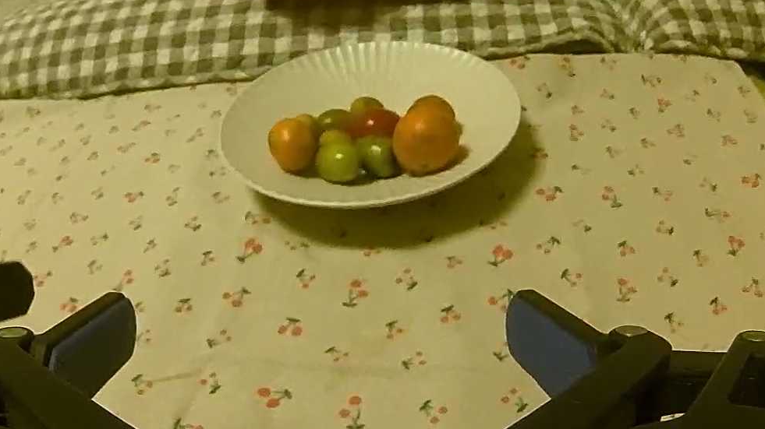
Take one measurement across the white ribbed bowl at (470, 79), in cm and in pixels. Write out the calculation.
Actual size ≈ 21.0 cm
Edges: (220, 131), (522, 118)
Apparent size = √((522 − 220)² + (131 − 118)²) = 302 px
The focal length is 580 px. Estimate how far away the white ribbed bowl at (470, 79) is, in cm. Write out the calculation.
Distance = focal length × actual size / apparent size = 580 × 21.0 / 302 = 40.3 cm
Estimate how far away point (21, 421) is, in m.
0.07
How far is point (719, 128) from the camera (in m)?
0.37
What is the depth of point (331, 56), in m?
0.49
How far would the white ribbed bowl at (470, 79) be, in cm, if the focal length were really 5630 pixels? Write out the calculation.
Distance = focal length × actual size / apparent size = 5630 × 21.0 / 302 = 391.5 cm
